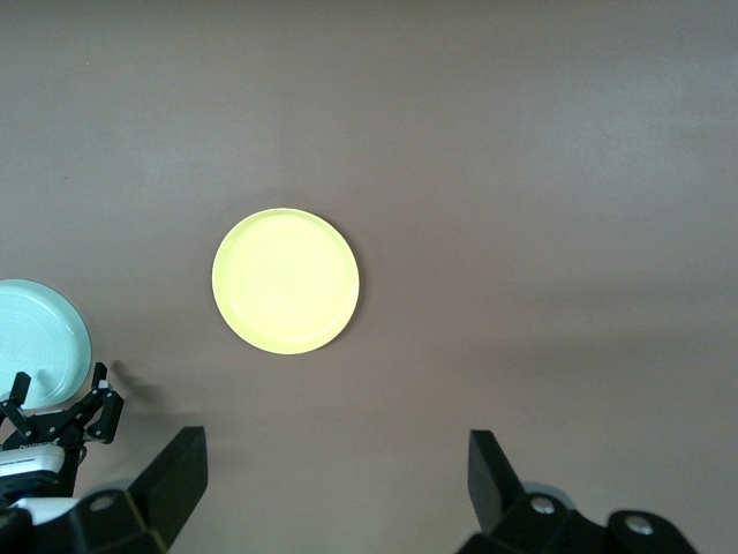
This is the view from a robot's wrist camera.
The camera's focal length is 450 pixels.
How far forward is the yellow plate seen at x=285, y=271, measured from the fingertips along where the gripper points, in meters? 0.403 m
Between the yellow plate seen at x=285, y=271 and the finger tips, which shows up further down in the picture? the finger tips
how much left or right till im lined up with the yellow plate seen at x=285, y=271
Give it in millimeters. 94 mm left
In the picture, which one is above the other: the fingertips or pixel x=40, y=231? pixel x=40, y=231
